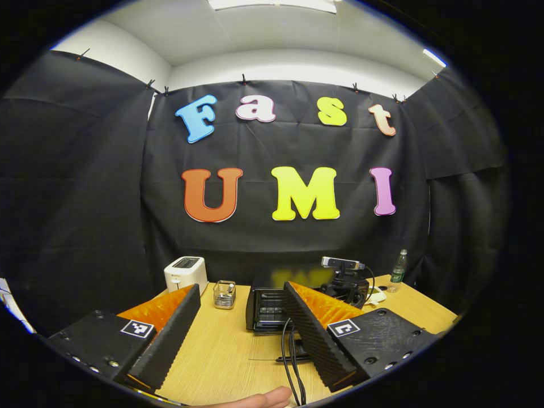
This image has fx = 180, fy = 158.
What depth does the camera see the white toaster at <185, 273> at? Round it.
About 50 cm

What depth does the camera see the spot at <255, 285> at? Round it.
About 41 cm

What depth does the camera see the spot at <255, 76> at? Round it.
About 95 cm

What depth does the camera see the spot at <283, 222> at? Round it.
About 82 cm

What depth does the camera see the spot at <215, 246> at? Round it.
About 79 cm

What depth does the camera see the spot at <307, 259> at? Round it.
About 81 cm

